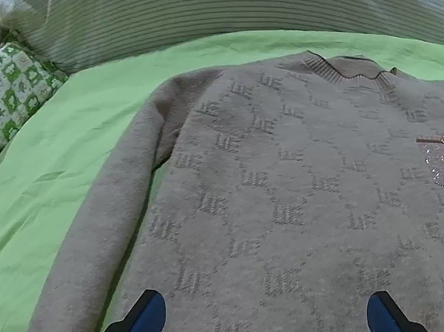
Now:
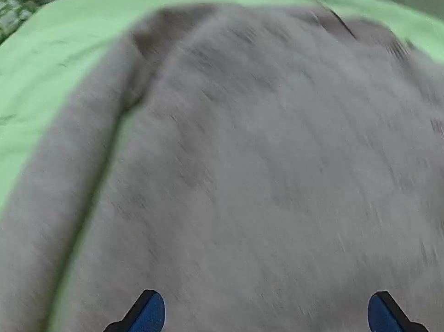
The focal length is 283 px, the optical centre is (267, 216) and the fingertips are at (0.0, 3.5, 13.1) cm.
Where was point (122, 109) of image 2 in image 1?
[153, 163]
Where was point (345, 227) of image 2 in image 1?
[338, 239]
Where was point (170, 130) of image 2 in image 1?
[191, 176]
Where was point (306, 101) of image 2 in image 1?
[300, 139]
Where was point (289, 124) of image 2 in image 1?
[286, 160]
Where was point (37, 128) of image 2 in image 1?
[86, 181]
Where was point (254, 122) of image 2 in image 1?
[257, 163]
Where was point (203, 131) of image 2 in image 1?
[217, 174]
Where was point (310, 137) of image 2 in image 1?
[304, 169]
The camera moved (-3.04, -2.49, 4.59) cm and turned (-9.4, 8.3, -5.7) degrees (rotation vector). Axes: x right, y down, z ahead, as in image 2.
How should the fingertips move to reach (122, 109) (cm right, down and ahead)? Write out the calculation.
In image 1: (153, 163)
Lens distortion: too large to triangulate
Estimated depth ≈ 20.3 cm
Right of the camera ≈ -12.2 cm
Down from the camera ≈ -9.0 cm
From the fingertips = (right, down, depth) - fingertips = (-12.2, -9.0, 20.3) - (0.0, 3.5, 13.1) = (-12.2, -12.5, 7.2) cm
Would the fingertips close on that exact spot? no
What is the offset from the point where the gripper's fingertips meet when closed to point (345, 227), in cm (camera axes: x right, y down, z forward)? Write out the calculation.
In image 1: (338, 239)
Lens distortion: small
With the camera's turn undone = (338, 239) rotated by (9.4, -8.3, 5.7) degrees = (295, 197)
Shift in x = 295 - 345 = -50 px
Pixels from centre = 295 - 267 = 28 px
Depth = (focal length · move right - pixels from centre · move ahead) / shift = (283 · (-3.04) - 28 · 4.59) / (-50) = (-860.32 - 128.52) / (-50) = -988.84 / (-50) = 19.8 cm
Right of the camera = (x - centre x) · depth / focal length = (345 - 267) · 19.8 / 283 = 5.5 cm
Down from the camera = (y - centre y) · depth / focal length = (227 - 216) · 19.8 / 283 = 0.8 cm
From the fingertips = (right, down, depth) - fingertips = (5.5, 0.8, 19.8) - (0.0, 3.5, 13.1) = (5.5, -2.7, 6.7) cm
Would the fingertips close on that exact spot? no
